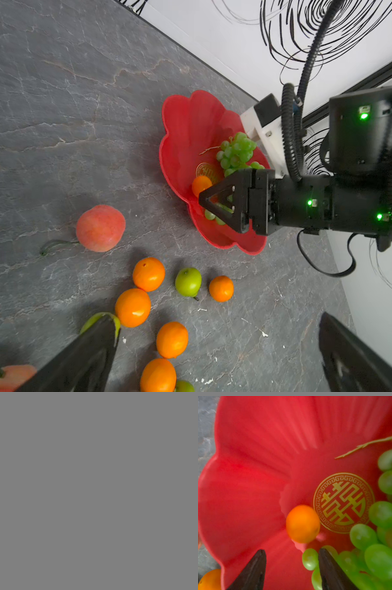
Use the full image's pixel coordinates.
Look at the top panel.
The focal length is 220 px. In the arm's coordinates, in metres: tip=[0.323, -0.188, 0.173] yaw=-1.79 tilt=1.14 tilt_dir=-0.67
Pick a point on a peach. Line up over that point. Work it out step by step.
Peach: pixel (100, 228)
Going straight down, the gripper lands at: (90, 325)
Gap right in the image ~ -0.021 m (measured parallel to the ground, though from here the point appears right of the landing spot)
Gap up in the image ~ 0.072 m
Image right, in the arm's axes = (cos(yaw), sin(yaw)) = (cos(-1.79), sin(-1.79)) = (-0.217, -0.976)
Image up, in the arm's axes = (-sin(yaw), cos(yaw)) = (0.976, -0.217)
Move = gap right * image right + gap up * image up = -0.021 * (-0.217, -0.976) + 0.072 * (0.976, -0.217) = (0.075, 0.005) m
Goal = tip + move = (0.323, -0.188) + (0.075, 0.005) = (0.398, -0.183) m
Length of the move = sqrt(0.075**2 + 0.005**2) = 0.075 m
Already lined up (within 0.02 m)? 0.075 >= 0.02, so no
